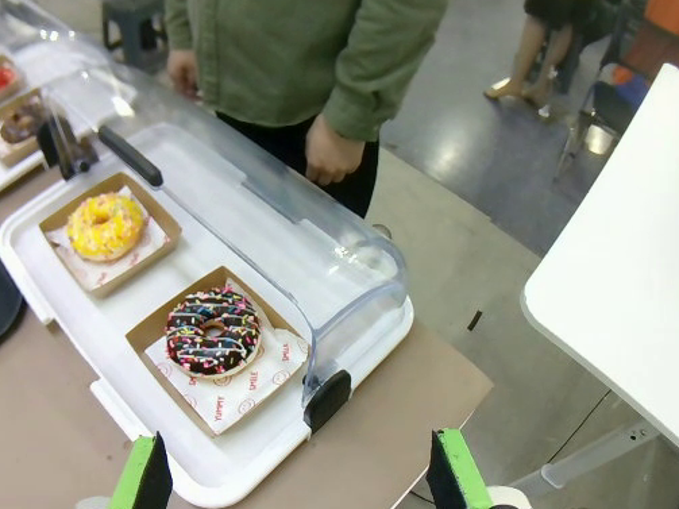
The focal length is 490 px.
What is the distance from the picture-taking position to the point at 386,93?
603mm

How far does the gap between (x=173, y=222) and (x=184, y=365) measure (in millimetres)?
184

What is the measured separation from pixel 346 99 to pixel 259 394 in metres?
0.382

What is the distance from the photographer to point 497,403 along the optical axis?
55.17 inches

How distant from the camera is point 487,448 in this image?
130.6cm

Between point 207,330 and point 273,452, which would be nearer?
point 273,452

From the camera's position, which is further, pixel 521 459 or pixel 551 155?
pixel 551 155

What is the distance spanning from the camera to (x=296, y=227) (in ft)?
1.228

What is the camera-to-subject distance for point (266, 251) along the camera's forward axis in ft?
1.132

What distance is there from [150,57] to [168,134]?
1.997 m

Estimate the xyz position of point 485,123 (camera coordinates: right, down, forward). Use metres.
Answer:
(0.720, -0.654, 2.293)

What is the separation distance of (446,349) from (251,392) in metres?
0.212

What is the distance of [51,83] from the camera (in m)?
0.464

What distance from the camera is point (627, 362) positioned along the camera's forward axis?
535 mm

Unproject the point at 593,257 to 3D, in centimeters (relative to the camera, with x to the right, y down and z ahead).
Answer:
(36.3, -0.1, 63.5)

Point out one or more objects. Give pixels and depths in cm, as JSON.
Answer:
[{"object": "sprinkled chocolate donut", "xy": [215, 332], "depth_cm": 45.1}, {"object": "yellow donut", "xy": [107, 226], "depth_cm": 52.0}]

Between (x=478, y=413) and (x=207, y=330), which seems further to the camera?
(x=478, y=413)

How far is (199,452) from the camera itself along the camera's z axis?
413 millimetres
